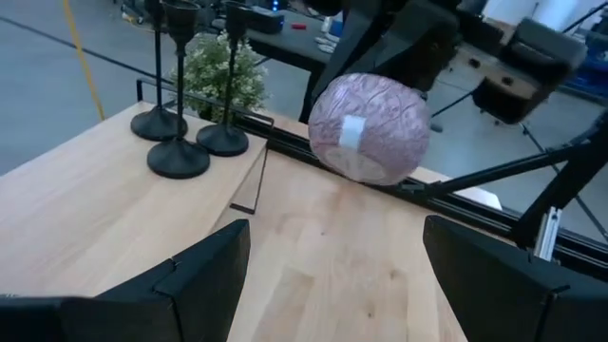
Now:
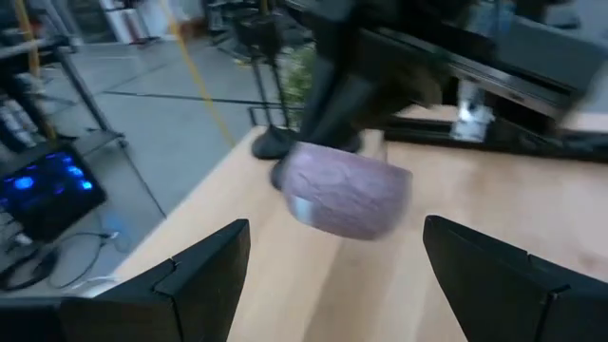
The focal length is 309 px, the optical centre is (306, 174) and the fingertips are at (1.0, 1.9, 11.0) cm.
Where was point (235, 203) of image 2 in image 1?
[100, 177]
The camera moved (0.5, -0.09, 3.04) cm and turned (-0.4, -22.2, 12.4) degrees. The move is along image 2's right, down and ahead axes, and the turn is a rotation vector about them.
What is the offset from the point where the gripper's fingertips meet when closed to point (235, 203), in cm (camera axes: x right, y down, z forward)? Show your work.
Match in image 1: (100, 177)
Lens distortion: small, but the shift is too small to rely on once the turn is undone
Depth by eye ≈ 33.4 cm
Right of the camera = (x − centre x) × depth ÷ focal length = (235 − 306) × 33.4 ÷ 309 = -7.7 cm
Down from the camera = (y − centre y) × depth ÷ focal length = (203 − 174) × 33.4 ÷ 309 = 3.1 cm
From the fingertips = (right, down, depth) − fingertips = (-7.7, 3.1, 33.4) − (1.0, 1.9, 11.0) = (-8.7, 1.2, 22.4) cm
Between the fingers? no
